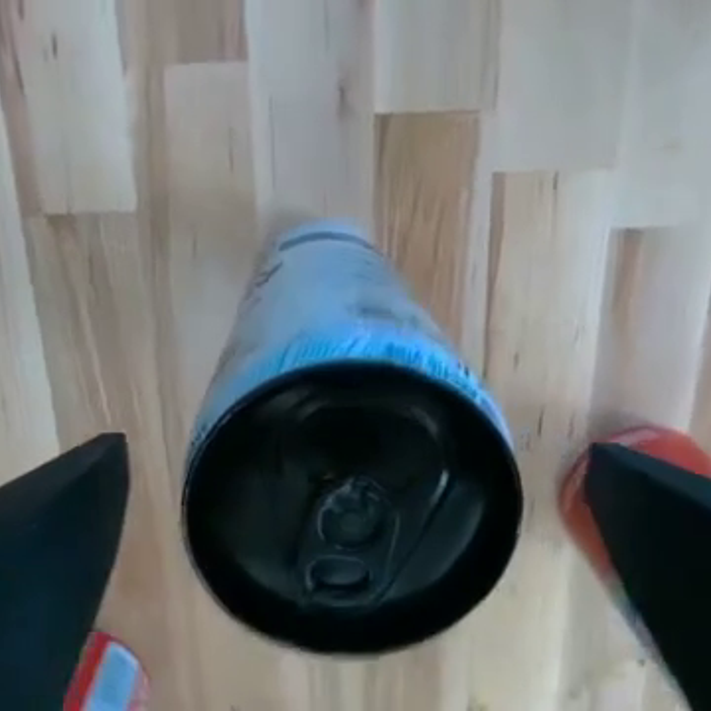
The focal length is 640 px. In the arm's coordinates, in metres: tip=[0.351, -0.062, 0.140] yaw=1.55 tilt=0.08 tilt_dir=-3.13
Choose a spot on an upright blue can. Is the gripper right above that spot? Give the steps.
Upright blue can: at (348, 445)
Spot straight below the gripper: (372, 465)
Error right in the picture ≈ -0.004 m
Error up in the picture ≈ 0.007 m
Picture right, in the arm's axes = (cos(yaw), sin(yaw)) = (cos(1.55), sin(1.55)) = (0.021, 1.000)
Picture up, in the arm's axes = (-sin(yaw), cos(yaw)) = (-1.000, 0.021)
Move = error right × picture right + error up × picture up = -0.004 × (0.021, 1.000) + 0.007 × (-1.000, 0.021) = (-0.007, -0.004) m
Goal = tip + move = (0.351, -0.062) + (-0.007, -0.004) = (0.344, -0.066) m
Distance to move = √((-0.007)² + (-0.004)²) = 0.008 m
Lined up (within 0.02 m)? 0.008 < 0.02, so yes
